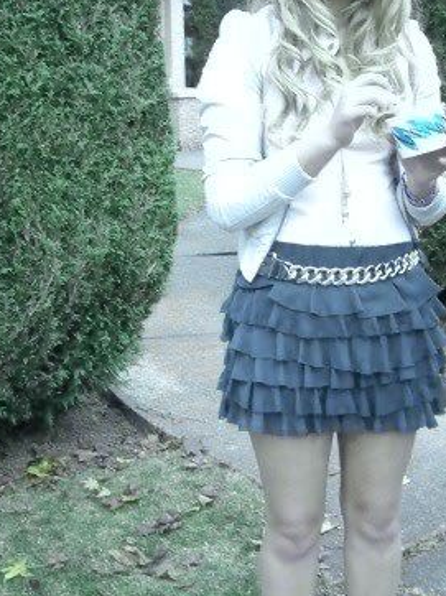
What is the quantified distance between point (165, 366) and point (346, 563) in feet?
9.47

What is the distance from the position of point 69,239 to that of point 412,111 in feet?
7.14

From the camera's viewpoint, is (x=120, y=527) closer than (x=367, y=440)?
No

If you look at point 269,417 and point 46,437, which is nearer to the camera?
point 269,417

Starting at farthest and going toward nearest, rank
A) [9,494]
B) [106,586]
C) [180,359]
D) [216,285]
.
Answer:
1. [216,285]
2. [180,359]
3. [9,494]
4. [106,586]

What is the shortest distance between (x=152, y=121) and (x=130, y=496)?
1484 millimetres

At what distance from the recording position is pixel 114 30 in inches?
163

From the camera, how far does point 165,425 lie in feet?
15.2

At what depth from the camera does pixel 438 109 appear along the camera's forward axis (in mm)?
2151

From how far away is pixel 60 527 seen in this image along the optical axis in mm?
3767

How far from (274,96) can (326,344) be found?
55 centimetres

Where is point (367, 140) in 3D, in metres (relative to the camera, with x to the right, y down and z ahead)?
(0.32, -0.34, 2.37)

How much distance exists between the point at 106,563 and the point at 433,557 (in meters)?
1.12

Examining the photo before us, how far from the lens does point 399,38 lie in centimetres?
246

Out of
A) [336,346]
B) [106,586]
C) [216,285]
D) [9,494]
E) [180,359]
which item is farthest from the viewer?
[216,285]

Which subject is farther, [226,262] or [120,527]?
[226,262]

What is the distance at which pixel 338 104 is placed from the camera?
2.17 meters

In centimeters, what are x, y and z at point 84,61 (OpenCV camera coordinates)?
(-51, -87, 407)

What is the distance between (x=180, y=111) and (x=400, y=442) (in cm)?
1540

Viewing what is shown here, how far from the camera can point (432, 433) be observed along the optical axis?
475cm

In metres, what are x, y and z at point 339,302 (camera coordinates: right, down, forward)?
(0.25, 0.01, 2.36)

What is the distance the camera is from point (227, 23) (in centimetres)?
241

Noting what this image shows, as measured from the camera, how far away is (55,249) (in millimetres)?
4009
